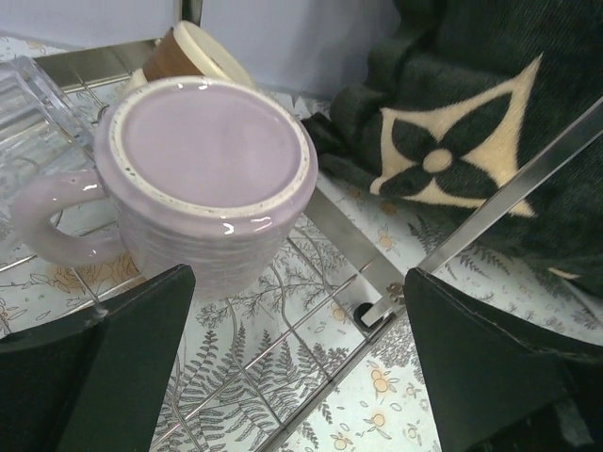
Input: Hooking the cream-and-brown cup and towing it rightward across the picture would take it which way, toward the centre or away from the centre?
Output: toward the centre
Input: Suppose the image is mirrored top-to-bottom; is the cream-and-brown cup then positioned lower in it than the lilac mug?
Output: yes
